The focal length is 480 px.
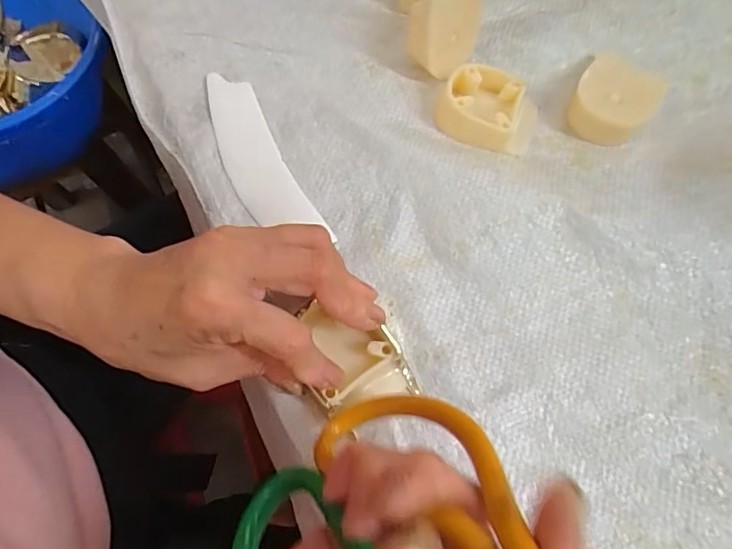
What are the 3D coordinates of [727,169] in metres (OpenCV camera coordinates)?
(0.216, -0.063, 0.289)

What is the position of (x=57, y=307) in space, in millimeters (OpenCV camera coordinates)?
(-134, 14, 211)

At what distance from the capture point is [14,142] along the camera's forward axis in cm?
42.7

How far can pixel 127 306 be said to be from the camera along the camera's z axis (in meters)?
0.20

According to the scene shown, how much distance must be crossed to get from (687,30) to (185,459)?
512 mm

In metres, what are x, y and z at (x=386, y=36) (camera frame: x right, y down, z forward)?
(0.014, -0.163, 0.333)

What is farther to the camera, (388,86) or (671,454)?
(388,86)

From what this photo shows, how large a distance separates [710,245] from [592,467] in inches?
5.64

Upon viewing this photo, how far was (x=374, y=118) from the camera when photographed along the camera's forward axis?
30.8cm

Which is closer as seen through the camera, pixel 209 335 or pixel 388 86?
pixel 209 335

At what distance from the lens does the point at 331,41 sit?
1.086ft

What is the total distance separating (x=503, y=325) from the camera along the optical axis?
26.3 cm

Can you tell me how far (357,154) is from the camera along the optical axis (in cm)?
29.9

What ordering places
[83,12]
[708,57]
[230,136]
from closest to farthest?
1. [230,136]
2. [708,57]
3. [83,12]

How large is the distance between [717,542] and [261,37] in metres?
0.38

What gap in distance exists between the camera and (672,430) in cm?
24.1

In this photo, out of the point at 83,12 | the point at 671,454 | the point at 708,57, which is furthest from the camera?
the point at 83,12

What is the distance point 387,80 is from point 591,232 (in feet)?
0.53

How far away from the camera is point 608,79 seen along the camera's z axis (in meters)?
0.31

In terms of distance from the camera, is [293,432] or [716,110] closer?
[293,432]

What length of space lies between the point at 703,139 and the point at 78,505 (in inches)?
16.70

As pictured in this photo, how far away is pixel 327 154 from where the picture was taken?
30.0 centimetres

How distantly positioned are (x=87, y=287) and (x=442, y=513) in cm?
17.2
